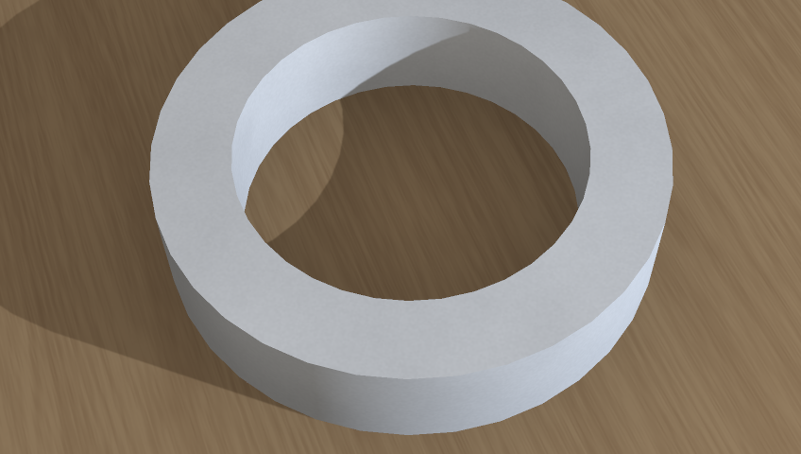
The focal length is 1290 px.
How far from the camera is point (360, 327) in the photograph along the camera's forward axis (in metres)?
0.249

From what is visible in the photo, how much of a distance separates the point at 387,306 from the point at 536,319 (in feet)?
0.095

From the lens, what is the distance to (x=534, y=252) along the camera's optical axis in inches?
11.29

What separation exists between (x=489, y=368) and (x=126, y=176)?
10.6 cm

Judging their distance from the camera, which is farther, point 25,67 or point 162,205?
point 25,67

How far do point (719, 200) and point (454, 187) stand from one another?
6.0cm

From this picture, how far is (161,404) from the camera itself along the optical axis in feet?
0.875

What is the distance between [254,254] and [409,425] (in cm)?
4.6

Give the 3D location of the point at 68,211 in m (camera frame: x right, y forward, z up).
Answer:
(-0.076, 0.295, 0.004)

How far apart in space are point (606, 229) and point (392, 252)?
0.051 m

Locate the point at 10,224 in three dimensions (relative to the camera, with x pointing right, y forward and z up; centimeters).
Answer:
(-8.8, 29.3, 0.1)

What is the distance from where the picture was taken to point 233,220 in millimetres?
263

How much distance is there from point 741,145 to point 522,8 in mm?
61

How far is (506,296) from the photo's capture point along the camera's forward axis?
0.252 metres

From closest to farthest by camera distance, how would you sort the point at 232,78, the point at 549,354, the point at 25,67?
the point at 549,354, the point at 232,78, the point at 25,67

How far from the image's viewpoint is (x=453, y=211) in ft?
0.962

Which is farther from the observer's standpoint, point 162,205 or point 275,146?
point 275,146

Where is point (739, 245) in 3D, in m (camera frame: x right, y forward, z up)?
(0.075, 0.287, -0.004)

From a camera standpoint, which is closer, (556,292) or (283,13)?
(556,292)

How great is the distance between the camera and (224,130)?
27.7 centimetres

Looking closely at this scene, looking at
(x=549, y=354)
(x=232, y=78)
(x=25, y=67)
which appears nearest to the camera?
(x=549, y=354)

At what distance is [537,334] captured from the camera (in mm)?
247

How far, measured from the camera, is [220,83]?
0.284 meters
